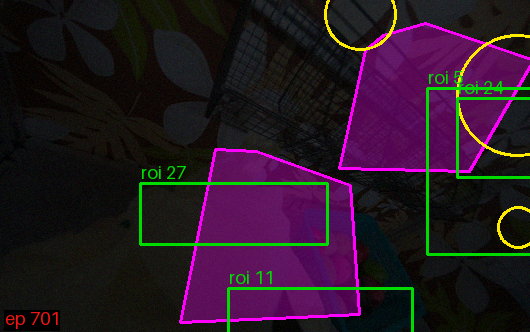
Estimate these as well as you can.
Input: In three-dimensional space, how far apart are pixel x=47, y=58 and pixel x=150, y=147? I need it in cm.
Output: Pixel x=150, y=147 lies at a distance from pixel x=47, y=58 of about 19 centimeters.
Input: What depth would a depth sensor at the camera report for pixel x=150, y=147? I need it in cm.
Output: The scene depth at pixel x=150, y=147 is 41 centimeters.
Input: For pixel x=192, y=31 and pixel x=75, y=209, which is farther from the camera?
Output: Given pixel x=192, y=31 and pixel x=75, y=209, the farther one from the lens is pixel x=75, y=209.
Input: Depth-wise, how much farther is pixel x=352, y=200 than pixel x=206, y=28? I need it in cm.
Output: How much farther pixel x=352, y=200 is than pixel x=206, y=28 from the camera: 36 centimeters.
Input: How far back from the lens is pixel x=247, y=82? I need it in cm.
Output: Seen from the camera, pixel x=247, y=82 lies at a depth of 33 centimeters.
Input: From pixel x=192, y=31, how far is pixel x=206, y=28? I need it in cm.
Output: Taking depth into account, pixel x=192, y=31 and pixel x=206, y=28 are 2 centimeters apart.
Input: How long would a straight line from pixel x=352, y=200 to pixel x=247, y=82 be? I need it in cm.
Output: The segment joining pixel x=352, y=200 and pixel x=247, y=82 has a length of 51 centimeters.
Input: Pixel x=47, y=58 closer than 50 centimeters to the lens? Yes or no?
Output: yes
